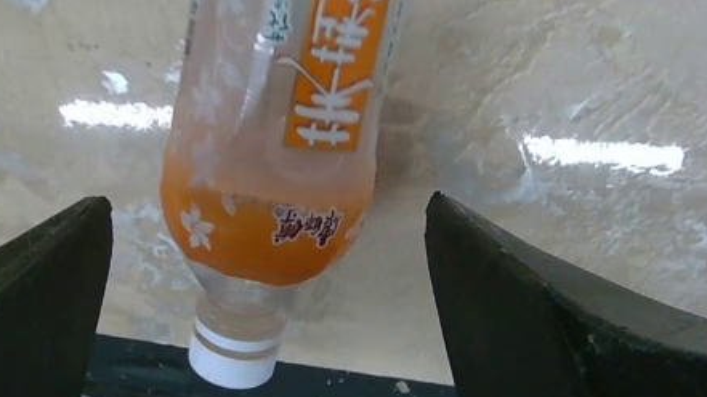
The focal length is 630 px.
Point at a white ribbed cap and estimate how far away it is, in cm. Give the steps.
Position in the image: (239, 365)
Edges: (190, 348), (275, 365)
Size in the image = √((275 - 190)² + (365 - 348)²) = 87 px
Real size ≈ 2.8 cm
Distance = focal length · real size / size in the image = 630 · 2.8 / 87 = 20.3 cm
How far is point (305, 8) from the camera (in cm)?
15.1
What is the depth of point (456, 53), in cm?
20.4
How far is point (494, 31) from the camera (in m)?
0.20
